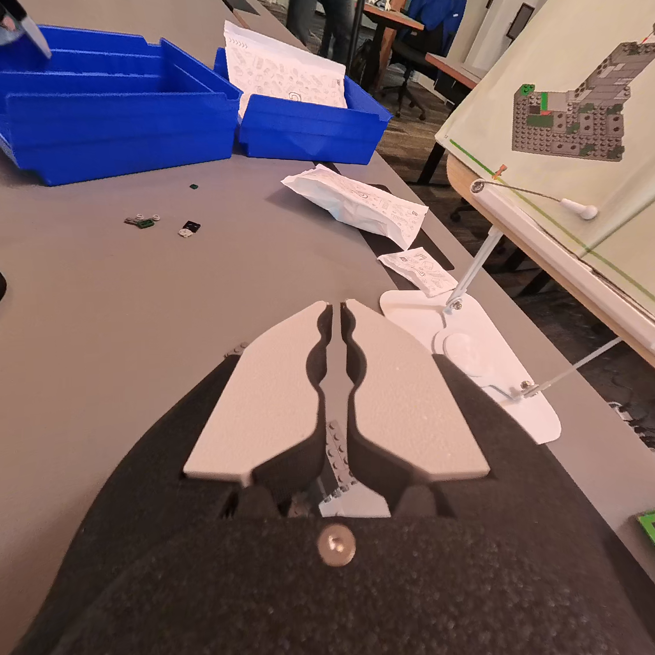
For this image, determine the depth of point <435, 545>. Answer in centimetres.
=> 4.9
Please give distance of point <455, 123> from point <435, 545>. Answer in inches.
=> 14.8
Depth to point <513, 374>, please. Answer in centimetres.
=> 38.1
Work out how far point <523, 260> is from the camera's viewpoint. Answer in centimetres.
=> 189.8
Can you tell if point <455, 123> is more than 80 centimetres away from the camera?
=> no
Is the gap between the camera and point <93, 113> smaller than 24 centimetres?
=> no
